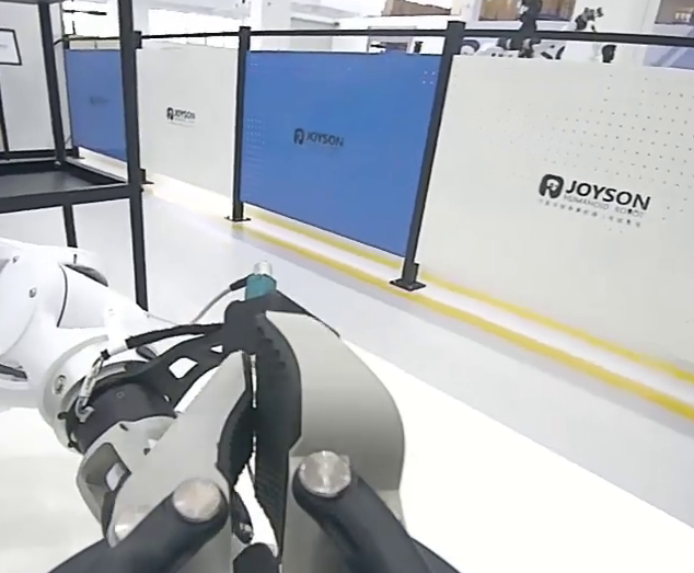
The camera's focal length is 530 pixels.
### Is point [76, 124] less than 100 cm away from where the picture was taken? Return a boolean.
False

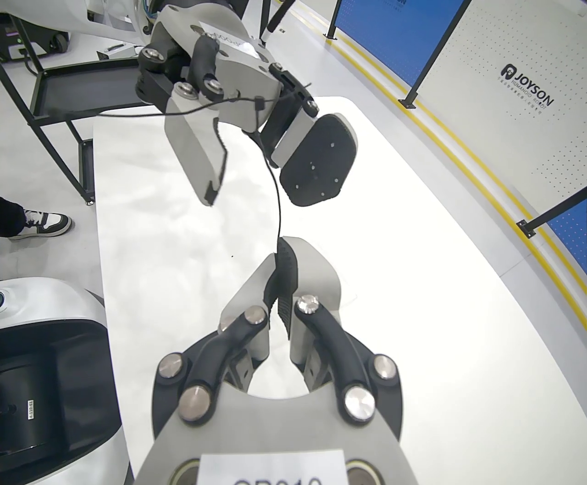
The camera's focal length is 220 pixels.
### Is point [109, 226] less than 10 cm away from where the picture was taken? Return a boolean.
False

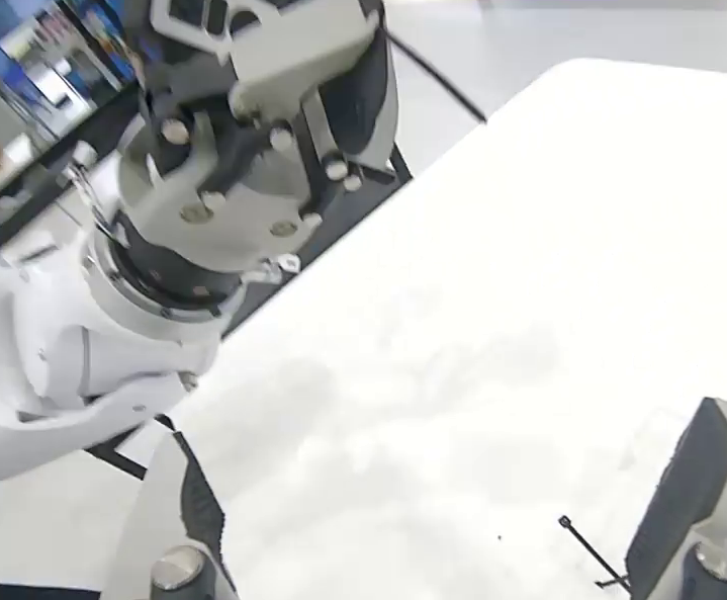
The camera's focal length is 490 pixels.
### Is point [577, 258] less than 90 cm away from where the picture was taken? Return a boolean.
True

